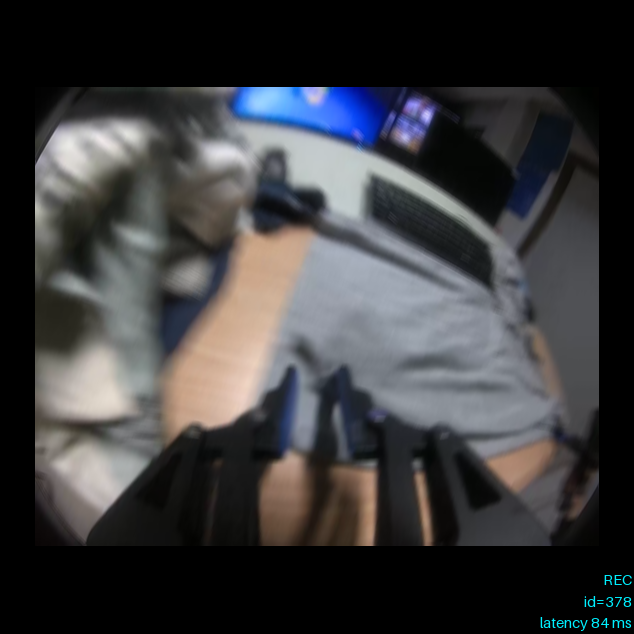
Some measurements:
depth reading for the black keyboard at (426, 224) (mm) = 329
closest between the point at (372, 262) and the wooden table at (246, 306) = wooden table at (246, 306)
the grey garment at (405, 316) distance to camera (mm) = 208
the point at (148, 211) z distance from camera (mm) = 84
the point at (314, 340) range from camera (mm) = 162
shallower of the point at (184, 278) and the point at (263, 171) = point at (184, 278)
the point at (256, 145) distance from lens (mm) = 358
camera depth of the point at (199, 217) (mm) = 138
